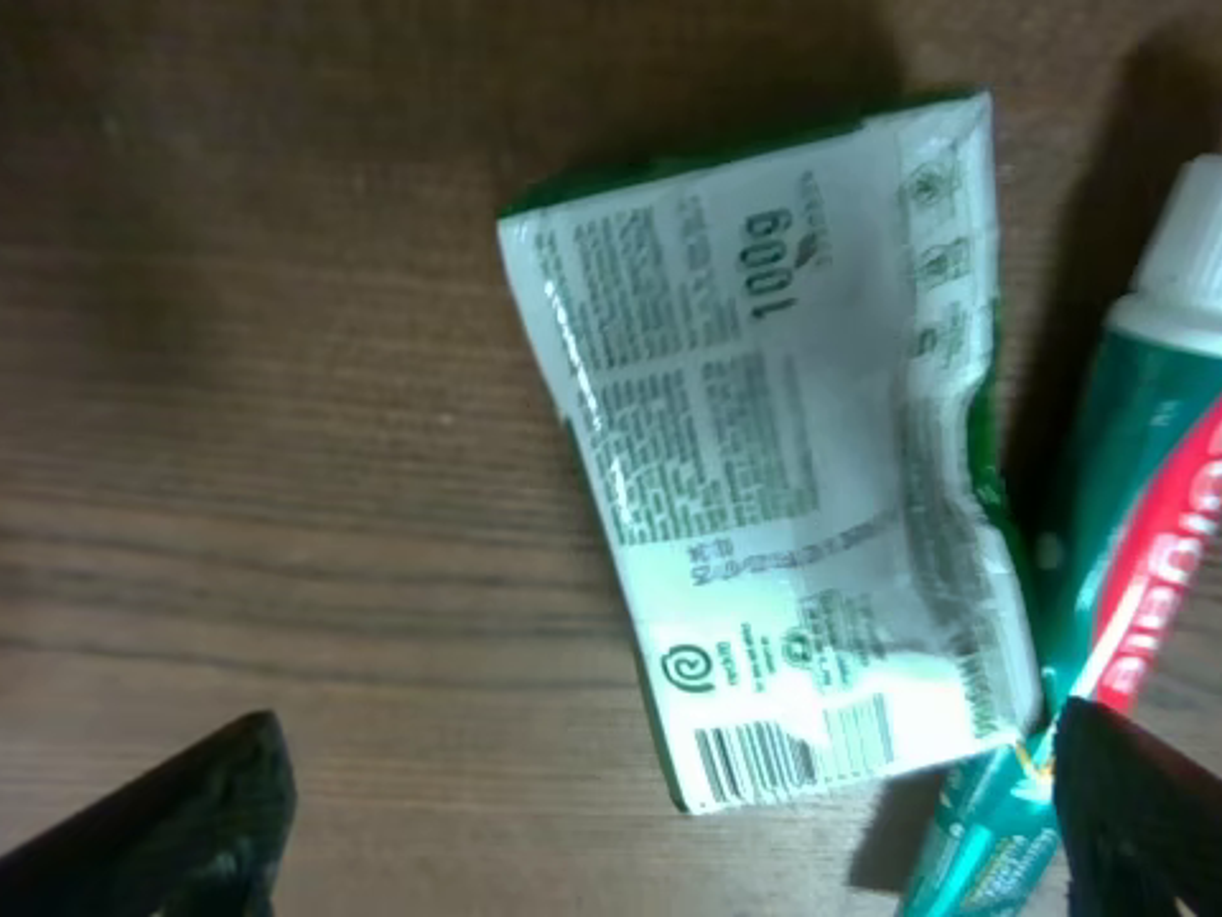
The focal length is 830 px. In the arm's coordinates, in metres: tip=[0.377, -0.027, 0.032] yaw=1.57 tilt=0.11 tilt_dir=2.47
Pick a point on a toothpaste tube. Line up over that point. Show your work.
Toothpaste tube: at (1200, 342)
Going straight down, the gripper lands at: (635, 701)
Gap right in the picture ≈ 0.072 m
Gap up in the picture ≈ 0.044 m
Picture right, in the arm's axes = (cos(yaw), sin(yaw)) = (cos(1.57), sin(1.57)) = (0.001, 1.000)
Picture up, in the arm's axes = (-sin(yaw), cos(yaw)) = (-1.000, 0.001)
Move = gap right × picture right + gap up × picture up = 0.072 × (0.001, 1.000) + 0.044 × (-1.000, 0.001) = (-0.044, 0.072) m
Goal = tip + move = (0.377, -0.027) + (-0.044, 0.072) = (0.333, 0.045) m
Length of the move = √((-0.044)² + 0.072²) = 0.084 m
Lined up before moving (within 0.02 m)? 0.084 ≥ 0.02, so no
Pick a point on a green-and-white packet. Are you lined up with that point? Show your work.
Green-and-white packet: at (759, 291)
Going straight down, the gripper lands at: (635, 701)
Gap right in the picture ≈ 0.013 m
Gap up in the picture ≈ 0.052 m
Picture right, in the arm's axes = (cos(yaw), sin(yaw)) = (cos(1.57), sin(1.57)) = (0.001, 1.000)
Picture up, in the arm's axes = (-sin(yaw), cos(yaw)) = (-1.000, 0.001)
Move = gap right × picture right + gap up × picture up = 0.013 × (0.001, 1.000) + 0.052 × (-1.000, 0.001) = (-0.052, 0.013) m
Goal = tip + move = (0.377, -0.027) + (-0.052, 0.013) = (0.325, -0.014) m
Length of the move = √((-0.052)² + 0.013²) = 0.054 m
Lined up (within 0.02 m)? 0.054 ≥ 0.02, so no
